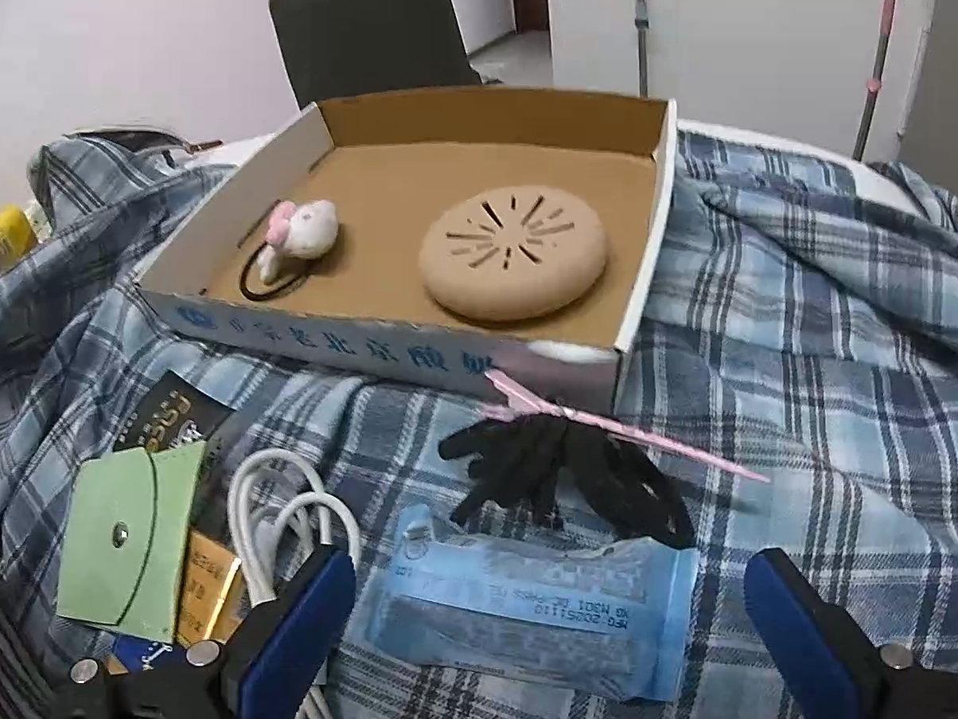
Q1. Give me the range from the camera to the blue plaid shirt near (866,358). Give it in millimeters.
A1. Roughly 174mm

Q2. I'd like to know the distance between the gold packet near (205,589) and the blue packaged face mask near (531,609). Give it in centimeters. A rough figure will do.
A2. Roughly 10cm

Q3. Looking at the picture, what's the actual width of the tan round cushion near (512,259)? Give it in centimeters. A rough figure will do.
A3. Roughly 8cm

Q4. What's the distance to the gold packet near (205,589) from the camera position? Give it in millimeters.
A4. Roughly 113mm

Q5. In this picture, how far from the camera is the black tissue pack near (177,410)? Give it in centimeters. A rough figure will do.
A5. Roughly 15cm

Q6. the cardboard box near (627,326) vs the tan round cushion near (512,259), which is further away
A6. The tan round cushion

